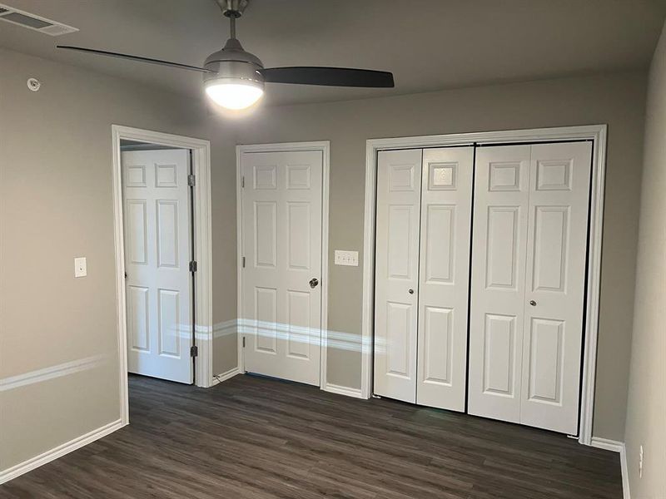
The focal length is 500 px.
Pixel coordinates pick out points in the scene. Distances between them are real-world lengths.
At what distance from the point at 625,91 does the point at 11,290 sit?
3.76 meters

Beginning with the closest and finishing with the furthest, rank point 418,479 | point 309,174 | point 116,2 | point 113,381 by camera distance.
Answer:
point 116,2
point 418,479
point 113,381
point 309,174

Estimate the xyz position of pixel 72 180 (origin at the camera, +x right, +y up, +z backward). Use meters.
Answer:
(-1.59, 0.43, -3.07)

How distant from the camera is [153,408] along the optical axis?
380 centimetres

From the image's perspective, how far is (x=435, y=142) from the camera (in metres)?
3.63

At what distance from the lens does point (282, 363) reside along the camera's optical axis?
4406mm

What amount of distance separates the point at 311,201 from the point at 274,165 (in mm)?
470

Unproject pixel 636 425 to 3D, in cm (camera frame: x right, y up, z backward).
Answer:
(152, -88, -251)

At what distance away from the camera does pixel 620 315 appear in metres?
3.13

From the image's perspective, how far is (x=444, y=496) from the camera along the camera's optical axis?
2.72m

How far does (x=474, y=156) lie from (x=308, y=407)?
7.37 feet

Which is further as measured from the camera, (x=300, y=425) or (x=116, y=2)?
(x=300, y=425)

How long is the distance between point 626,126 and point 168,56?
2.75 metres

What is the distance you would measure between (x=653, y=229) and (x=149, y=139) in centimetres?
313

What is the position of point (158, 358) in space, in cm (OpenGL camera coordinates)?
(-152, -95, -437)

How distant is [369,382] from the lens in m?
4.04

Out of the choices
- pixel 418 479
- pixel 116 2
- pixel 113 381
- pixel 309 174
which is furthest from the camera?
pixel 309 174

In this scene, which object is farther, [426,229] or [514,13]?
[426,229]

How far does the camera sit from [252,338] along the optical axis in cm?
452

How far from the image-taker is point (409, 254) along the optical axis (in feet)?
12.5

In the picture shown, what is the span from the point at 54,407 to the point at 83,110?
1828 mm

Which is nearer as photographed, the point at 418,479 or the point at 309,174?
the point at 418,479

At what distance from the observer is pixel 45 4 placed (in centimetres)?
210
